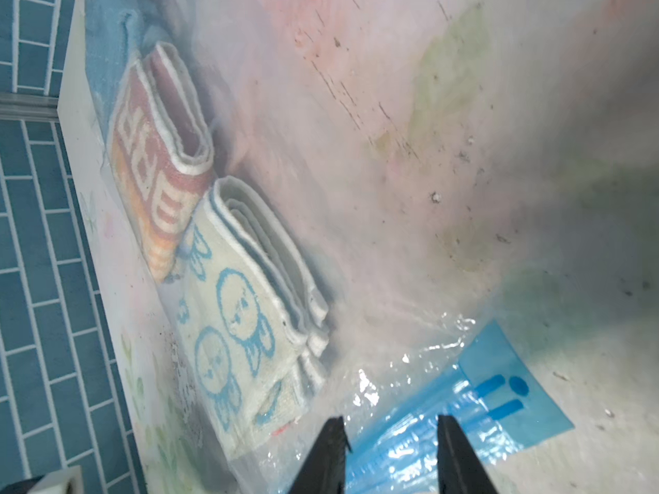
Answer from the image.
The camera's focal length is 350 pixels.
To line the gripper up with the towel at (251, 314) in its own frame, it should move 8.1cm to the left and 5.0cm down.
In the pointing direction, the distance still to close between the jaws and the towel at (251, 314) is 10.7cm.
